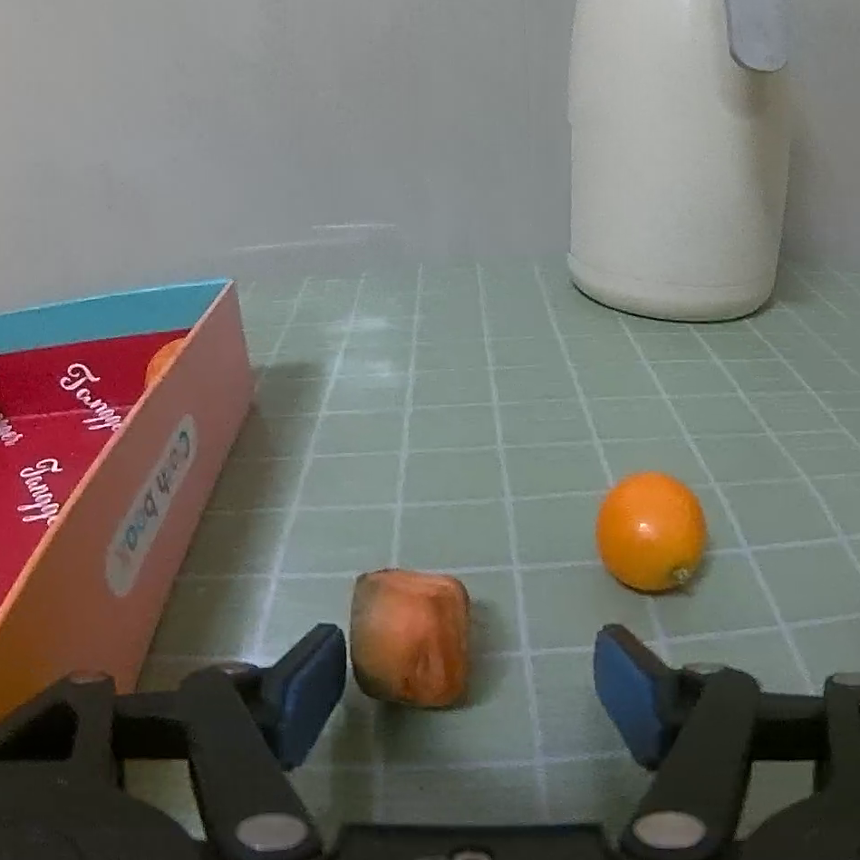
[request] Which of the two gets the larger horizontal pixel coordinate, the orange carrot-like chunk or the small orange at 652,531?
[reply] the small orange
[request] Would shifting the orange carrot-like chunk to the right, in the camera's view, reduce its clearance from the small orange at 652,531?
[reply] yes
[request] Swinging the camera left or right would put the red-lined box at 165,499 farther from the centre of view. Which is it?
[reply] right
